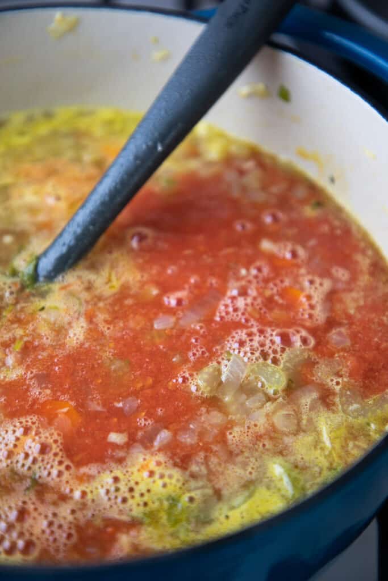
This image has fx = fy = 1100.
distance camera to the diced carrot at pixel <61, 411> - 39.1 cm.
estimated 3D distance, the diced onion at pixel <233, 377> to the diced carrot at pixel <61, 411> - 6.3 cm.
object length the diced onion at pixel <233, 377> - 1.7 cm.
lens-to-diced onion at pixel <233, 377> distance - 39.8 cm.
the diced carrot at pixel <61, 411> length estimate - 1.5 cm.
